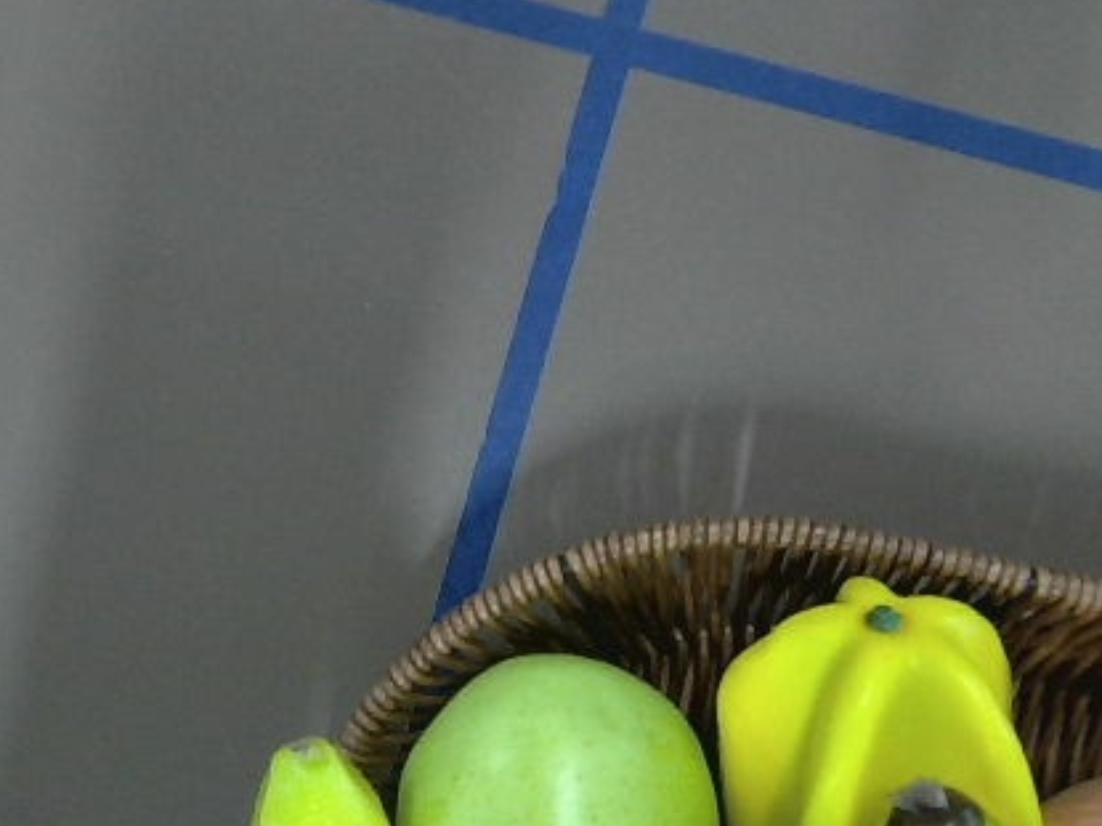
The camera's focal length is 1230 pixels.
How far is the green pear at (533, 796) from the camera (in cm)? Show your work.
True span ≈ 6.0 cm
Opposite edges: (399, 796), (715, 796)
Apparent span = 715 − 399 = 316 px
Depth = focal length × true span / apparent span = 1230 × 6.0 / 316 = 23.4 cm
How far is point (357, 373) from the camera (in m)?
0.310
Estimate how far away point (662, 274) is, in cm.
30.2
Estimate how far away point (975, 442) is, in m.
0.299
